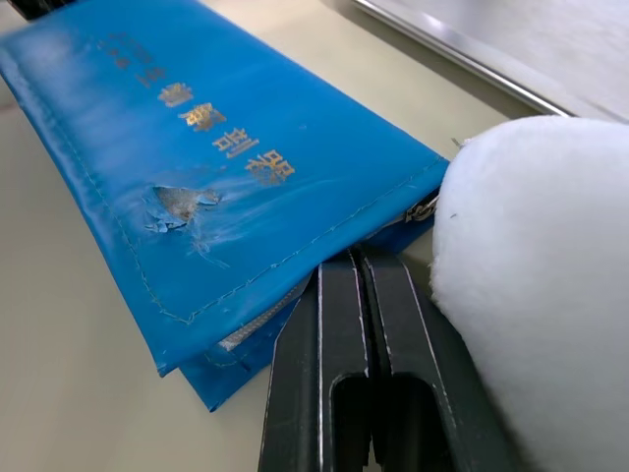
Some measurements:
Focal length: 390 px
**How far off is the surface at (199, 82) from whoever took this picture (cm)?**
Its depth is about 13 cm.

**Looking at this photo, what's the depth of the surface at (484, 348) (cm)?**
The depth is 6 cm.

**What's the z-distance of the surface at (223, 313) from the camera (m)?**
0.08 m.

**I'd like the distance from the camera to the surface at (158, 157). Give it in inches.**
Its depth is about 5 in.

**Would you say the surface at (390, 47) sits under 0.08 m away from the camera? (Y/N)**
N

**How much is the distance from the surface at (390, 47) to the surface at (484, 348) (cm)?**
About 15 cm.

